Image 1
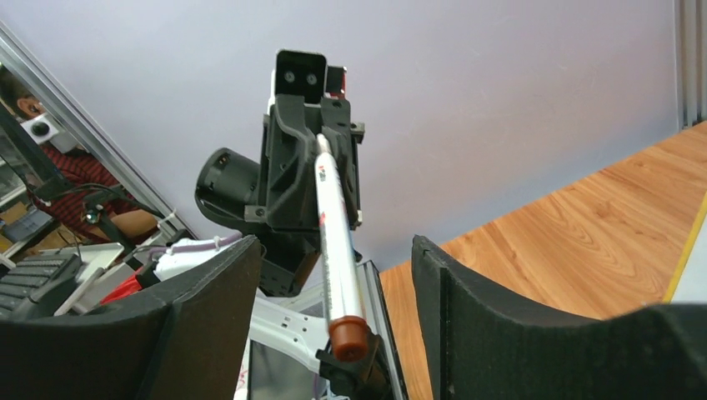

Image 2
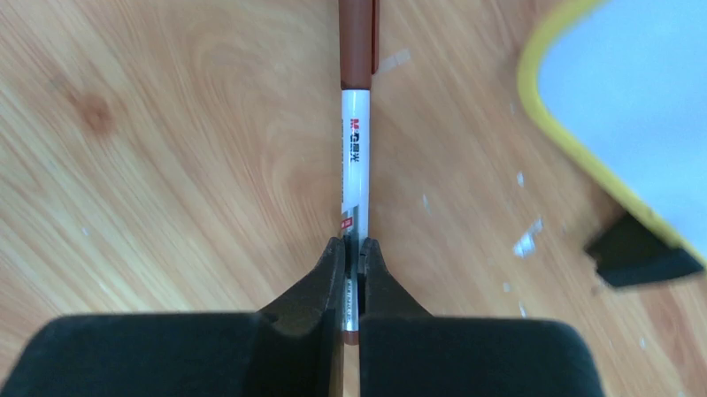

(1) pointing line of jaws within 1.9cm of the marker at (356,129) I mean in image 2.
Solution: No.
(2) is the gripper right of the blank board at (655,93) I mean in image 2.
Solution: No.
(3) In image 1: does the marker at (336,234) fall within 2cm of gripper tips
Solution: No.
